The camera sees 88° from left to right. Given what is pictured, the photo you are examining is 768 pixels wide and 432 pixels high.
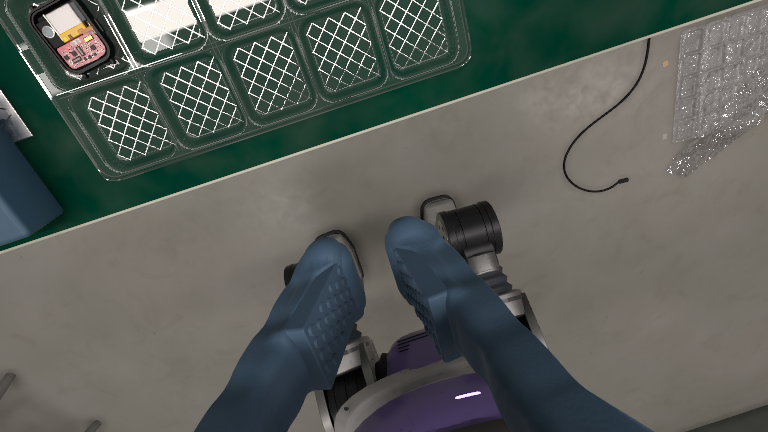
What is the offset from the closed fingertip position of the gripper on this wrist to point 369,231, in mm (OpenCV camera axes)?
(-41, 31, 1073)

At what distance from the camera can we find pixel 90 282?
115.5 centimetres

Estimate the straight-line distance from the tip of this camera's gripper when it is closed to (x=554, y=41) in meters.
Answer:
0.277

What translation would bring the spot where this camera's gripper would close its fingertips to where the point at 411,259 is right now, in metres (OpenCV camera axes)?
(0.011, -0.004, -0.024)

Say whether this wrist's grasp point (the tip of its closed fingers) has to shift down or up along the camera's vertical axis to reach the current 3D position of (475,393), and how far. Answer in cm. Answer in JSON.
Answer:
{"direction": "down", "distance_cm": 19.1}

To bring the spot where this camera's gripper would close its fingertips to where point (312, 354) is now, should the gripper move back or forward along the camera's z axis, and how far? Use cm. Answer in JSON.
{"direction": "back", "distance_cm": 3.5}

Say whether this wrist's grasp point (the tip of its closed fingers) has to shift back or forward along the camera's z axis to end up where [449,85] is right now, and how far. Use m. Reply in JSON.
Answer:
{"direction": "forward", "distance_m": 0.186}

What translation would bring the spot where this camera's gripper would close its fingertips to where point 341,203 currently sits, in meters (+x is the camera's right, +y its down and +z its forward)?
(-0.120, -0.053, 1.023)

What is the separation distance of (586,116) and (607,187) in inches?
10.04

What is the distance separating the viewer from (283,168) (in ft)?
3.584

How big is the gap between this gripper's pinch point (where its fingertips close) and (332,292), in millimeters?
25

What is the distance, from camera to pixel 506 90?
108.6 cm

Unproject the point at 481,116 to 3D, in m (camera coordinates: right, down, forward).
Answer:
(0.271, -0.277, 1.107)

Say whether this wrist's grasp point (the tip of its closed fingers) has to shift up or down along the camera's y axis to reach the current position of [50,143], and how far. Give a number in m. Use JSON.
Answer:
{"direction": "up", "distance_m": 0.071}

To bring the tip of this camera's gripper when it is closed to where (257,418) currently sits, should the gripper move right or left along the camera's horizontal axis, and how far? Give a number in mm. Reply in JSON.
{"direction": "left", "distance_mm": 23}

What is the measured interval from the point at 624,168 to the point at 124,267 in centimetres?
152.7

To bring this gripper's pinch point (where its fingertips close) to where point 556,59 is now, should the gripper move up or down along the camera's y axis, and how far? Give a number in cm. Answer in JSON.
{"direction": "up", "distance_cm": 14.3}

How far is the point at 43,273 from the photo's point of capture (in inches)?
44.26

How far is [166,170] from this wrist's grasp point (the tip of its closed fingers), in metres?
0.257

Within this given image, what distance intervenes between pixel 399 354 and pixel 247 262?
62.9 centimetres
